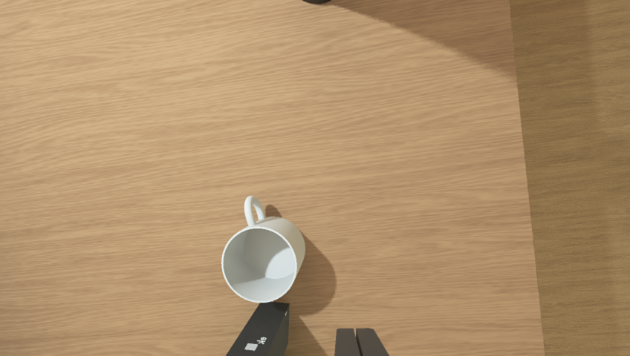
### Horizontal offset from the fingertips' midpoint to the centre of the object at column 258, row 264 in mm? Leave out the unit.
130

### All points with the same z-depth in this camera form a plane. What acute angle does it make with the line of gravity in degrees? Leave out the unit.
83

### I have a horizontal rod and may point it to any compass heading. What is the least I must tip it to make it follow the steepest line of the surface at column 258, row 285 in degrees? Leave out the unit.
89

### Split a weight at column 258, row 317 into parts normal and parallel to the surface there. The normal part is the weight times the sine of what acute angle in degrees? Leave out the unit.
0

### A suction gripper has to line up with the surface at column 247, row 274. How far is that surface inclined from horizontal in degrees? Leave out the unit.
89

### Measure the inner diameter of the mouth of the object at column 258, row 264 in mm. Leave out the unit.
91

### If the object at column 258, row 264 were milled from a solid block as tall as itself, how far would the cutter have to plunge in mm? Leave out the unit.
74

